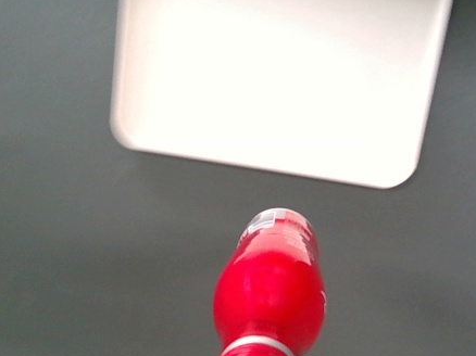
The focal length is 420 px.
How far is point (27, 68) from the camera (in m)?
0.53
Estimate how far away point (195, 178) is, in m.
0.54
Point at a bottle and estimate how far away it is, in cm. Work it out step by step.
Location: (268, 293)
Edges: (215, 325), (318, 334)
Apparent span = √((318 − 215)² + (334 − 325)²) = 103 px
Real span ≈ 4.5 cm
Distance from the camera = focal length × real span ÷ apparent span = 420 × 4.5 ÷ 103 = 18.3 cm
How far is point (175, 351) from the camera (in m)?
0.59
